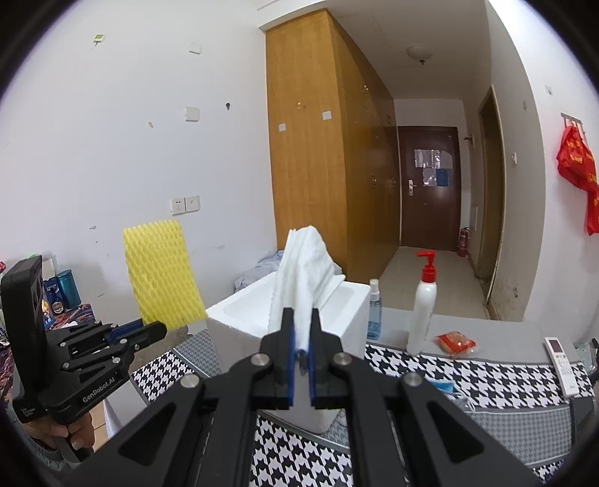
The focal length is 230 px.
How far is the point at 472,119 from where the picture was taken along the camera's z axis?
2.035 metres

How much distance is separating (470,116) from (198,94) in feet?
10.929

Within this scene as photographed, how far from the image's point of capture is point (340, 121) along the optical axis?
126.4 centimetres

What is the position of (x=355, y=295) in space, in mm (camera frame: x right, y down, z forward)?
(76, 55, 307)

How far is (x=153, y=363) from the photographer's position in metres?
0.371

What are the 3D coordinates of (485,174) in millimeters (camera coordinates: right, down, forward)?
(2109, -922, 1853)

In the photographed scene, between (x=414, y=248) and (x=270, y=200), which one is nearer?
(x=270, y=200)

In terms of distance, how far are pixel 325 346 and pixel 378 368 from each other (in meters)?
0.343

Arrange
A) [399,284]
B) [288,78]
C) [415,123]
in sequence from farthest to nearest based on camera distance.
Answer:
[415,123] > [399,284] > [288,78]

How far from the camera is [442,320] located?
45.7 cm

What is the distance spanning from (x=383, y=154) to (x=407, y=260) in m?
1.510

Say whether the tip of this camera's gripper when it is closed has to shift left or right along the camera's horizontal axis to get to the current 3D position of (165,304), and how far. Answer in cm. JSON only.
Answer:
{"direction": "left", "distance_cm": 12.9}

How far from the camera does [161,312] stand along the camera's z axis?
0.183 meters

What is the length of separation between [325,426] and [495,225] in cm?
277.6

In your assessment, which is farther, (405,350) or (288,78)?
(288,78)

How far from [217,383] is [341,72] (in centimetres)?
178.3

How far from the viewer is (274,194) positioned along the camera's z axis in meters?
1.699

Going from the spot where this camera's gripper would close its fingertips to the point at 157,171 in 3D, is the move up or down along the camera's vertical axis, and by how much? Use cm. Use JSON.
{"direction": "up", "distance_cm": 45.4}

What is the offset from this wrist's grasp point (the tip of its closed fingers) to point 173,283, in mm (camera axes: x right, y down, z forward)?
(-125, -8, 71)

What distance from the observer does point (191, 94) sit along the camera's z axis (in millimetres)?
965

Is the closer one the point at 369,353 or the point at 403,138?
the point at 369,353

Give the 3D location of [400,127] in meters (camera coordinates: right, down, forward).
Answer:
(1.644, -2.094, 3.082)

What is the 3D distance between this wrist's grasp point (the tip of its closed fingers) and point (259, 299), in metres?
0.240

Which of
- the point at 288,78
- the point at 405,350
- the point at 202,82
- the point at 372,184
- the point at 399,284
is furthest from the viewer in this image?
the point at 399,284

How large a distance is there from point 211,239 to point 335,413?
1.213m

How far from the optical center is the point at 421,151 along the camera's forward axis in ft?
9.926

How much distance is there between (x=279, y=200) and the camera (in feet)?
5.543
